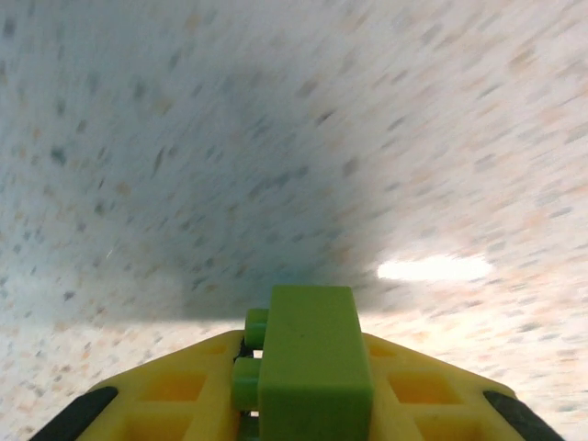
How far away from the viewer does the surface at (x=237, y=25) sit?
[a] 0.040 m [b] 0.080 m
b
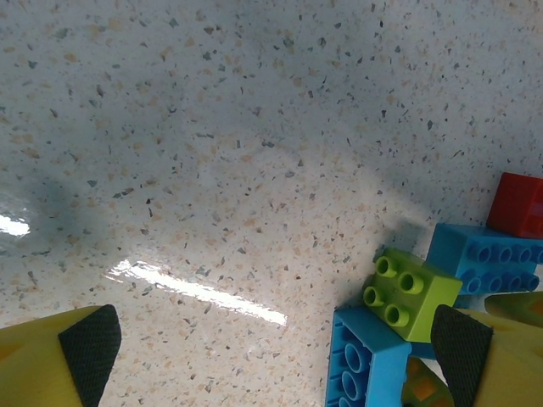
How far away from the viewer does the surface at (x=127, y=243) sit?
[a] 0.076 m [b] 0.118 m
b
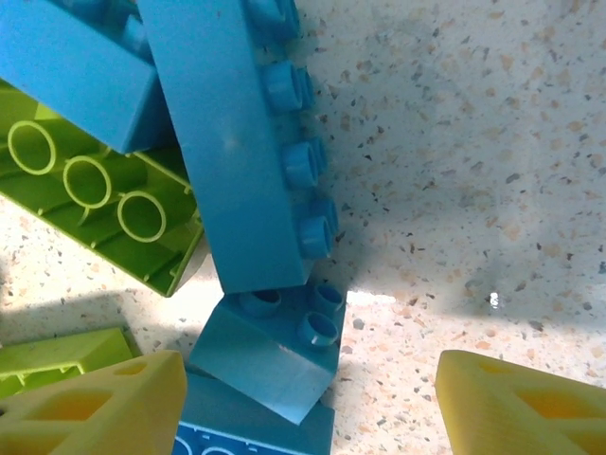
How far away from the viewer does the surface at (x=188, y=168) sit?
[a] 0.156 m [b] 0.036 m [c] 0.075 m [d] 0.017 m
c
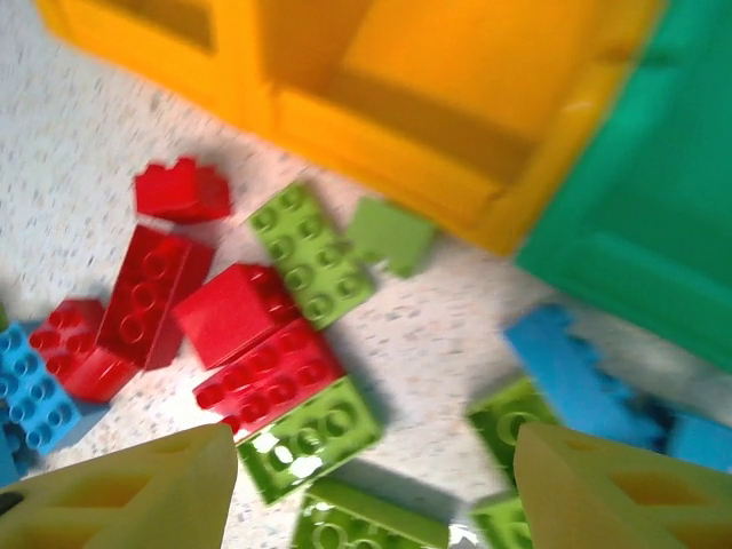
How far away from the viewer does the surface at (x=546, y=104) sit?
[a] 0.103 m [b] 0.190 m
b
